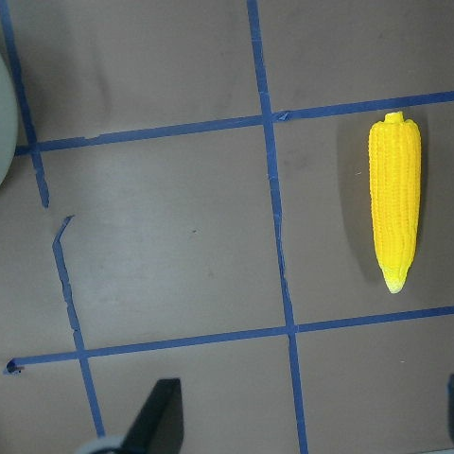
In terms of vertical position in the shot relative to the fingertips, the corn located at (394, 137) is further up.
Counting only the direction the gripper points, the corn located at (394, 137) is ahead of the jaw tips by 11 inches.
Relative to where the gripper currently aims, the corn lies 4 inches to the right and 5 inches up.
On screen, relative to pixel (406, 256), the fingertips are lower.
